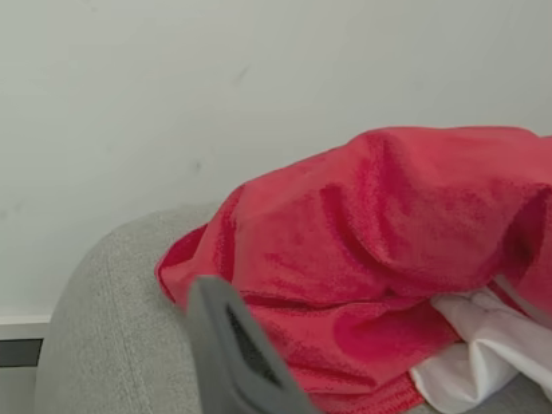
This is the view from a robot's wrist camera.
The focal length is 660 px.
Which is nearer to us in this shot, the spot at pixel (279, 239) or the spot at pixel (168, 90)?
the spot at pixel (279, 239)

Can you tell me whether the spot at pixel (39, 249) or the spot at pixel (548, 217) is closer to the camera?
Should be the spot at pixel (548, 217).

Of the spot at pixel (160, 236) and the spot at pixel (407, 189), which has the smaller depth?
It's the spot at pixel (407, 189).

